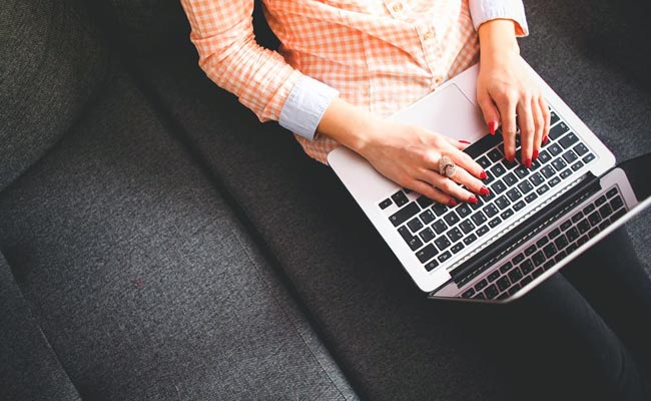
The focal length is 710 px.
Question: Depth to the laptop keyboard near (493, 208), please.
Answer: Roughly 90.2cm from the viewpoint.

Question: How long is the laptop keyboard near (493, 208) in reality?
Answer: 26.0cm, roughly.

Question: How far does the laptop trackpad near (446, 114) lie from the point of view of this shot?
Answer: 94.7cm, roughly.

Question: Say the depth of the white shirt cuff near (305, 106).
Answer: It's about 93.5cm away.

